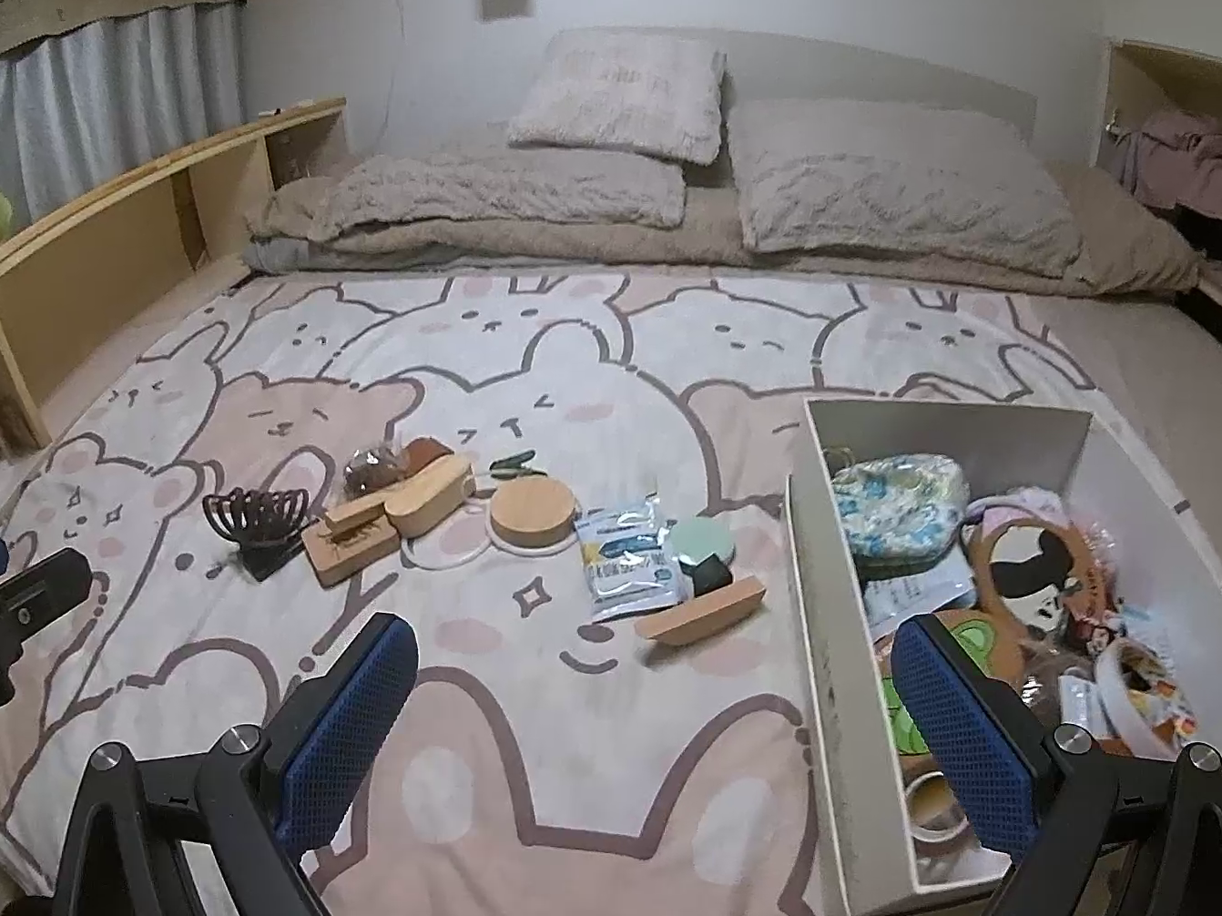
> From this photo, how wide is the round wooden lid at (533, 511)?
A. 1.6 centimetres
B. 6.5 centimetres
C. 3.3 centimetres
B. 6.5 centimetres
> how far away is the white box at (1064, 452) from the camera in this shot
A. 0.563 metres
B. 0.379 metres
B. 0.379 metres
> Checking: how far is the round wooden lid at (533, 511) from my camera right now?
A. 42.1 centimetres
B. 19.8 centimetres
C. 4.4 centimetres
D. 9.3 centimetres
A. 42.1 centimetres
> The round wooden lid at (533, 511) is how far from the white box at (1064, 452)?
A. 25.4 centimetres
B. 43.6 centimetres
B. 43.6 centimetres
